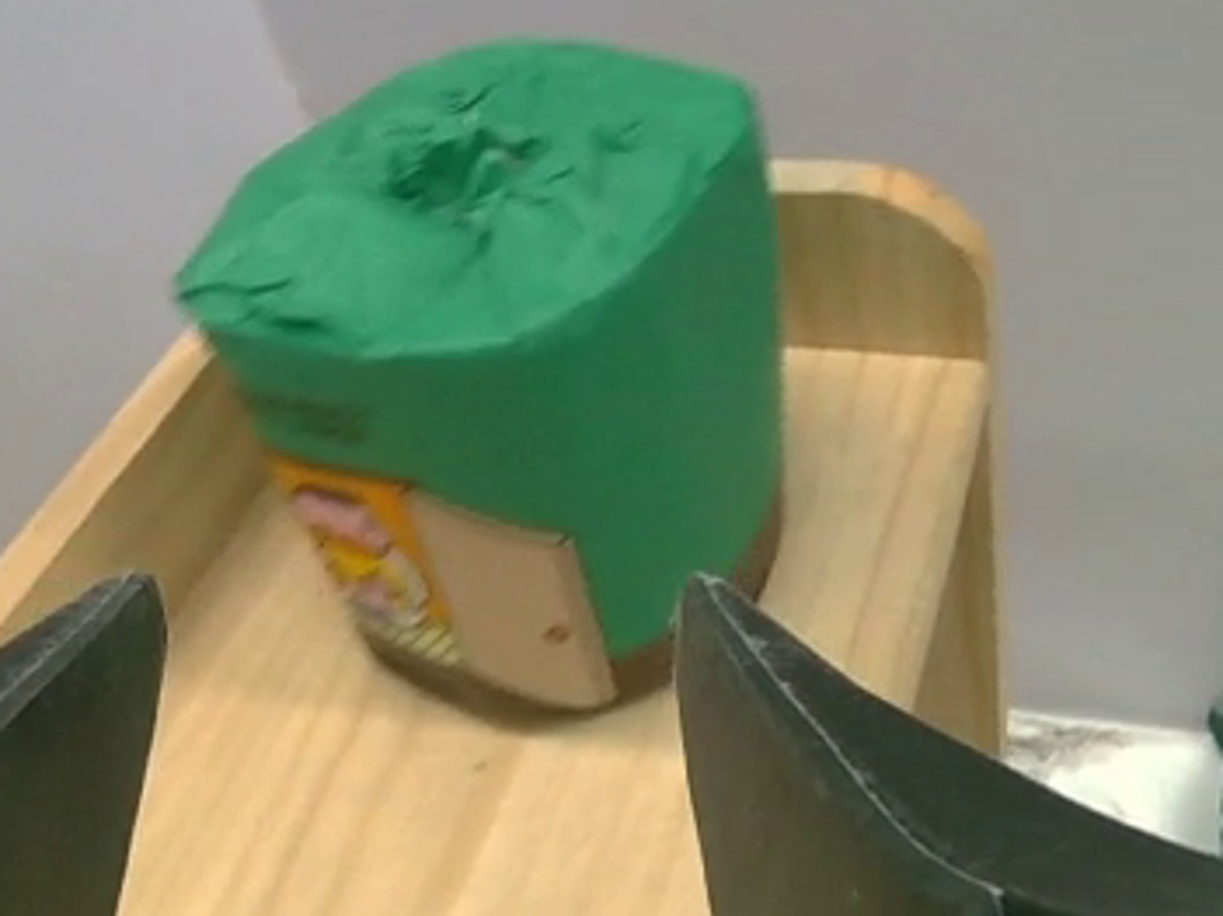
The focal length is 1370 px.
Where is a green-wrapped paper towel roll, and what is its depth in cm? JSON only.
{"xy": [489, 297], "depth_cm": 24.5}
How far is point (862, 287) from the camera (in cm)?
35.7
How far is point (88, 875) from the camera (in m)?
0.119
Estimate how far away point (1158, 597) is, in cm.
67.3
